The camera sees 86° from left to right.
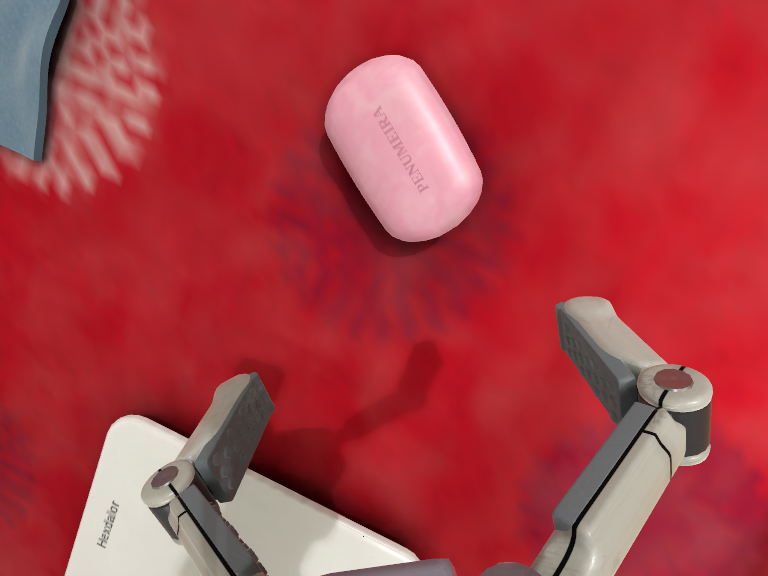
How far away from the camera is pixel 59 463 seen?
29.9 cm

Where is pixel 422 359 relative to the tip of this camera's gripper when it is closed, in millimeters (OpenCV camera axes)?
(16, 20, 113)

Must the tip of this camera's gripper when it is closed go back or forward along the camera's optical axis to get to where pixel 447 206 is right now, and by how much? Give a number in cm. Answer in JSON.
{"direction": "forward", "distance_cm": 6.2}

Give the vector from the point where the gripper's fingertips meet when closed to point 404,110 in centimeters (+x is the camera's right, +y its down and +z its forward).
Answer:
(0.3, -10.1, 5.5)

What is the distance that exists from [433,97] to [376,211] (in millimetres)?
57

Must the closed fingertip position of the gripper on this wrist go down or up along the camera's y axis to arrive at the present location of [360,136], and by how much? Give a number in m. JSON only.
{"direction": "up", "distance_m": 0.092}

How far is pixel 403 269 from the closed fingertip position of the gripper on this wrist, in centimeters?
11.0

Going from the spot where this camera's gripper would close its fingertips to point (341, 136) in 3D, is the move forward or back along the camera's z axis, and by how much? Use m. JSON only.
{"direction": "forward", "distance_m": 0.066}

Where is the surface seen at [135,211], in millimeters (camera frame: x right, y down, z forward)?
(-148, -46, 245)

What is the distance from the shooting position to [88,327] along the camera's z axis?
27.2cm

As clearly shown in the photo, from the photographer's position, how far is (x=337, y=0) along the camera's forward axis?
0.21 meters

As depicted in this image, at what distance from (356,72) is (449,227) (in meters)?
0.08

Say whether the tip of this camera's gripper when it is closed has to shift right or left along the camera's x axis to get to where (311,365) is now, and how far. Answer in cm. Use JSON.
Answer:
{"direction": "left", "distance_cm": 5.1}

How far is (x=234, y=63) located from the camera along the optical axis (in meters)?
0.22

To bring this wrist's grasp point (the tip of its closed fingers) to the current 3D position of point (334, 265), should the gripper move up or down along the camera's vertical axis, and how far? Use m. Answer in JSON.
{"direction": "up", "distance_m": 0.035}

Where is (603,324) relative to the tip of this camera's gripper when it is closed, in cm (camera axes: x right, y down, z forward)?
(4.7, -1.3, -2.7)

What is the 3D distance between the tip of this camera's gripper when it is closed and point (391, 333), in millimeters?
113

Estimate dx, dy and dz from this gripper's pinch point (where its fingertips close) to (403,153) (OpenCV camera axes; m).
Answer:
(0.003, -0.083, 0.059)

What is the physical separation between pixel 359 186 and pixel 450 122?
0.168 ft

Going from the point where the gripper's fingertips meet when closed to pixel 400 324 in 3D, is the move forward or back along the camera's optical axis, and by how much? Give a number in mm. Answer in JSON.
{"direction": "forward", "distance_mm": 112}
